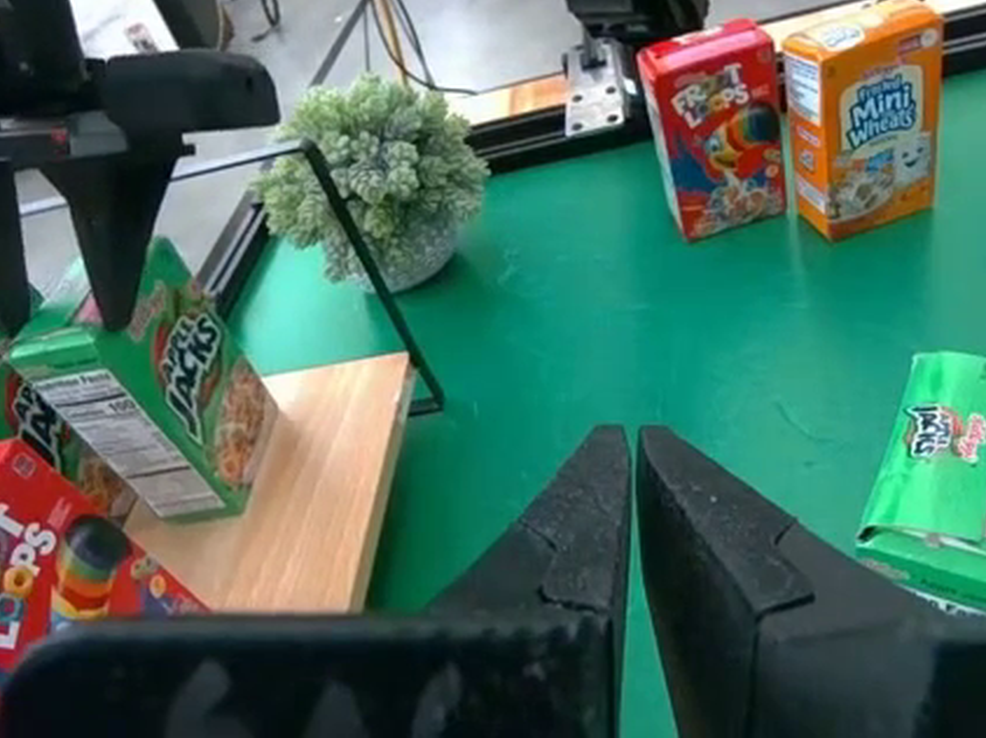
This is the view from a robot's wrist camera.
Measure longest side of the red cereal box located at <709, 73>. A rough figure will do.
Probably 124 mm.
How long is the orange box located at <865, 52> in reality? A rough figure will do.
Roughly 125 mm at its longest.
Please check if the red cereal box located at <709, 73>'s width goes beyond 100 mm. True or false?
false
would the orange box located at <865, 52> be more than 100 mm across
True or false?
false
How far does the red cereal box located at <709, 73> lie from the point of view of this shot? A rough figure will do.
It's about 434 mm away.
